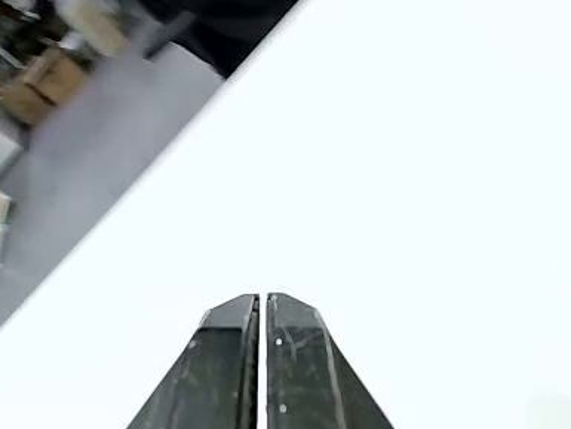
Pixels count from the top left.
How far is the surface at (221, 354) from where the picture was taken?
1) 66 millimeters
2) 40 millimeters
1)
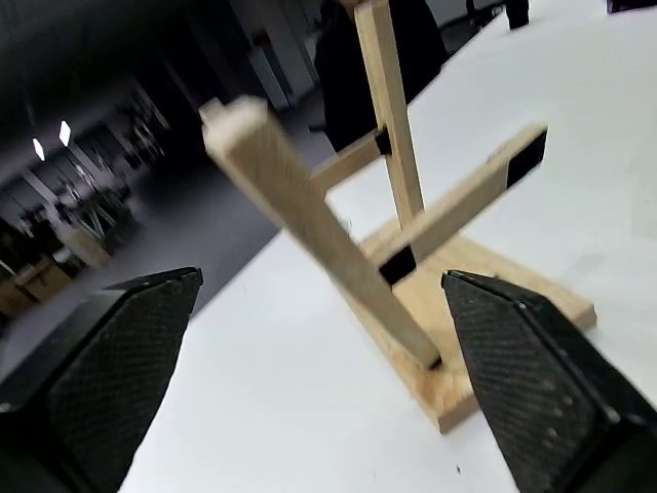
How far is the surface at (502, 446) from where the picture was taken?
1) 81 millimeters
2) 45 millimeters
1)
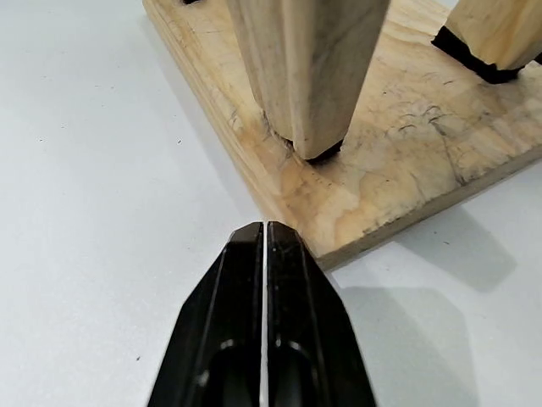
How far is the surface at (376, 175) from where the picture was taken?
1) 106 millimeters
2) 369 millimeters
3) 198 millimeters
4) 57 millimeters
1)
